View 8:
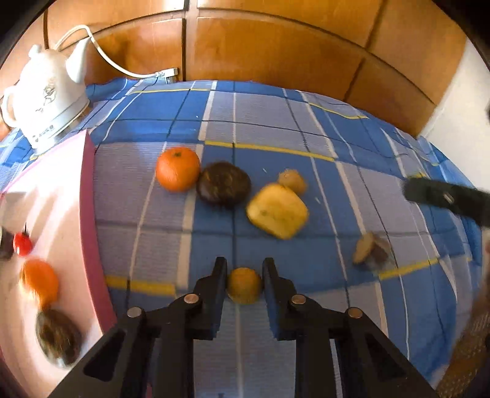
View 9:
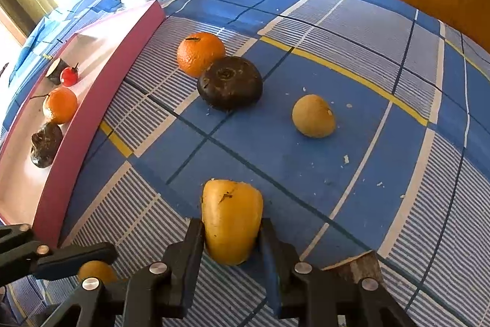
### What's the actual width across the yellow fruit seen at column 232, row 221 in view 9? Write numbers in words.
Twenty-nine millimetres

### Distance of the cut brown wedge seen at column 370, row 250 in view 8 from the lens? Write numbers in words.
One hundred thirty millimetres

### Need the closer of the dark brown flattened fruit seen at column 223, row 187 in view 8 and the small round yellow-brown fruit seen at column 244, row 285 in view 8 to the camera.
The small round yellow-brown fruit

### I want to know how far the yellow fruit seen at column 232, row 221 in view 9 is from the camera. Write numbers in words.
One hundred three millimetres

